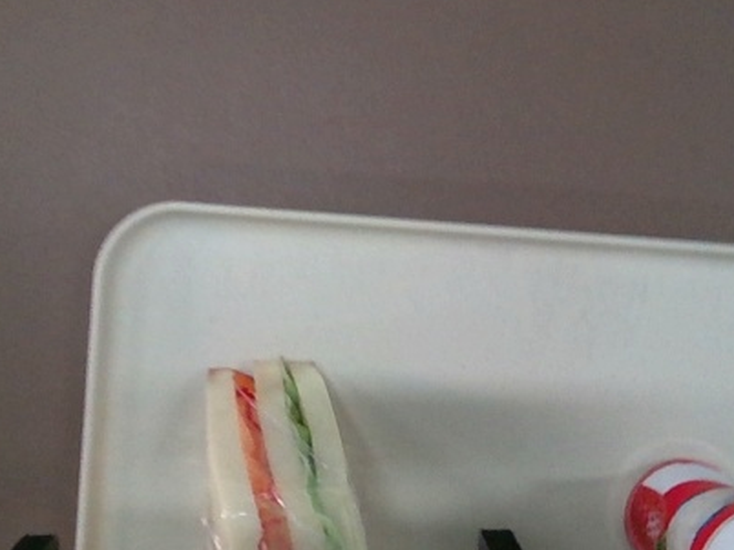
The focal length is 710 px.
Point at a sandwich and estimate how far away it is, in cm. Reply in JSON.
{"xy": [291, 536], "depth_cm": 24.9}
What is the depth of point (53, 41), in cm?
30.2
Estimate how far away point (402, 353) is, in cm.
30.1
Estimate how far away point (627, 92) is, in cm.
30.2
